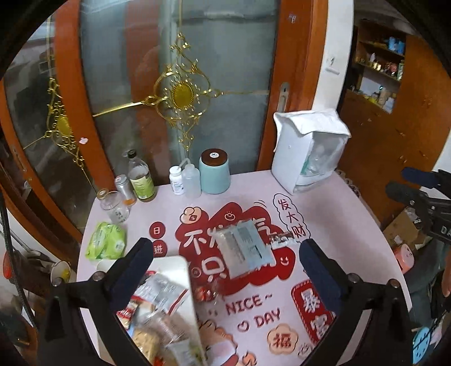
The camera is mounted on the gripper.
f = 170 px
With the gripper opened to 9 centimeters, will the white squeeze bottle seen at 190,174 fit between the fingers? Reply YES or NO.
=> YES
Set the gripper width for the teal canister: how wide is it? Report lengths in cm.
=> 9.4 centimeters
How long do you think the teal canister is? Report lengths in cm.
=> 16.0 centimeters
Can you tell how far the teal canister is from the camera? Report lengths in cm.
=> 54.7 centimeters
